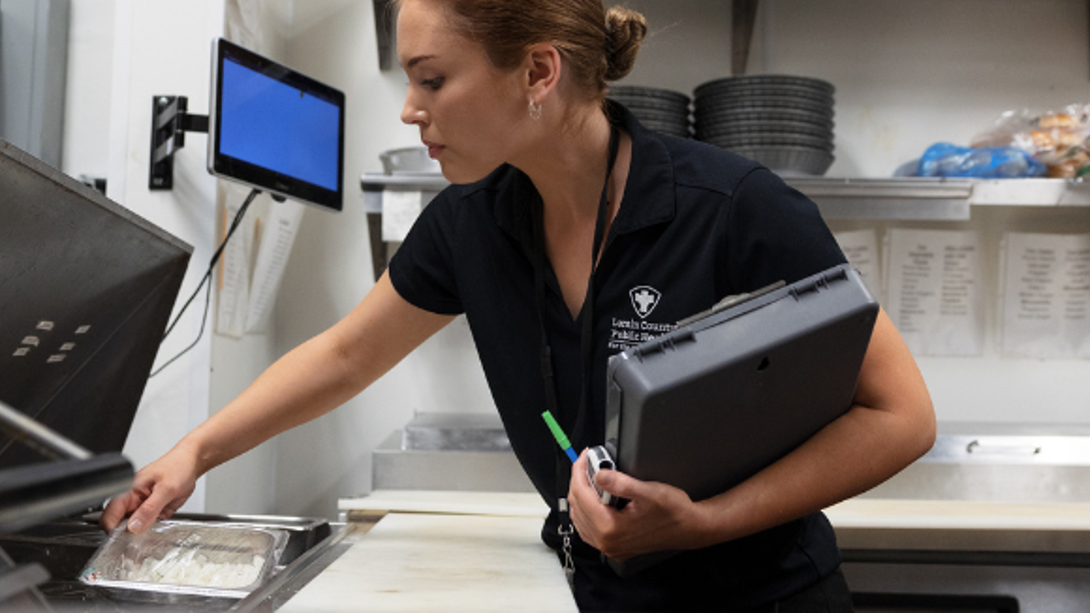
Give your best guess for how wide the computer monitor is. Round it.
0.2 metres
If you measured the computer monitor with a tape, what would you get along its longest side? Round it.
0.3 metres
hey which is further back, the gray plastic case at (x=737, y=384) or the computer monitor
the computer monitor
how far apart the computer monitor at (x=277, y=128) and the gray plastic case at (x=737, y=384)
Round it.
1.0 metres
